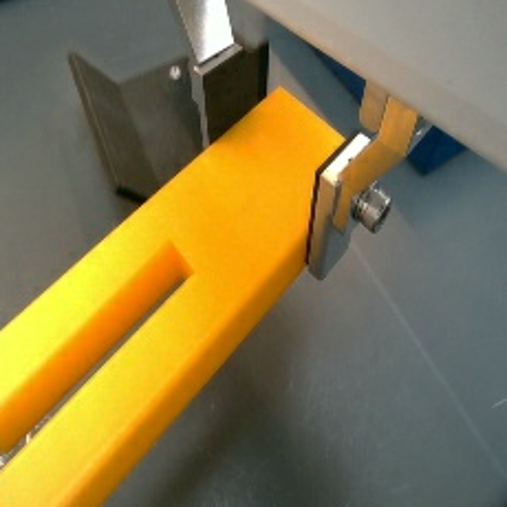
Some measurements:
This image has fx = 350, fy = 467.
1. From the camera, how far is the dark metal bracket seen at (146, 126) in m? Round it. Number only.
0.27
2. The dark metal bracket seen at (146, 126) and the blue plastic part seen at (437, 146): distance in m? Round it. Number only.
0.22
